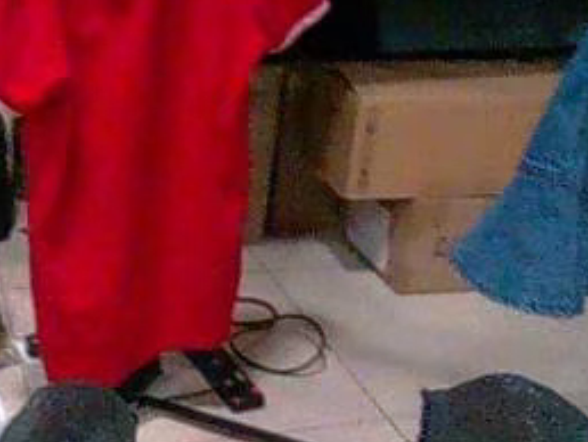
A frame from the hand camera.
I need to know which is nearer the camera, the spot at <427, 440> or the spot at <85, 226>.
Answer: The spot at <427, 440>.
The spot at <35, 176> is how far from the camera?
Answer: 42 in.
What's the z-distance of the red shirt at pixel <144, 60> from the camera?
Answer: 42 in.
